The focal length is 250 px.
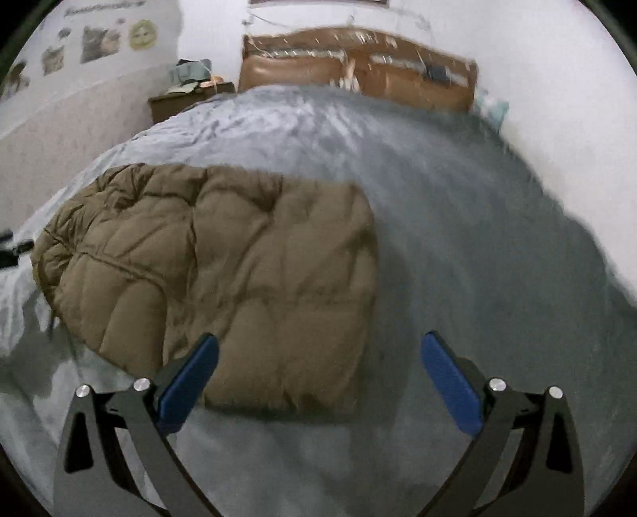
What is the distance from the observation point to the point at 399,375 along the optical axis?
211mm

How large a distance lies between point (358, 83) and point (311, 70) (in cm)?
34.1

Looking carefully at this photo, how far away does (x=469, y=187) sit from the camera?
0.53 meters

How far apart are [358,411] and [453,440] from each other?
0.10m

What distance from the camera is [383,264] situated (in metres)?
0.32

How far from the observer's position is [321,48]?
1.29 metres

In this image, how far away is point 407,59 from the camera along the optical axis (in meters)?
1.23

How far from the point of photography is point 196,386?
78 mm

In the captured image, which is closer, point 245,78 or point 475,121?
point 475,121

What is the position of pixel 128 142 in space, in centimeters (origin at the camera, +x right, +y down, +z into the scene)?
(-73.5, -44.9, 64.4)

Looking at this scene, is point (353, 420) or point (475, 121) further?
point (475, 121)

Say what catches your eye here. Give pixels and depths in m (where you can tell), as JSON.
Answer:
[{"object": "nightstand", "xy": [187, 99], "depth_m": 1.314}, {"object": "brown puffer coat", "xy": [239, 270]}, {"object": "brown headboard", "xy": [359, 67], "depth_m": 1.307}]

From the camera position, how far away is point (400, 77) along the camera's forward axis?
4.214ft

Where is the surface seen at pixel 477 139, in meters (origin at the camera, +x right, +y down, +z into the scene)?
(0.799, -0.617, 0.967)

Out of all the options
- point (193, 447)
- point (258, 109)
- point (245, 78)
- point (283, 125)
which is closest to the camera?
point (193, 447)

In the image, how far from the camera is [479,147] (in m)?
0.88

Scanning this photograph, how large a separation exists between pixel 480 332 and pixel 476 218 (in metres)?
0.28

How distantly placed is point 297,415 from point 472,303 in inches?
9.78
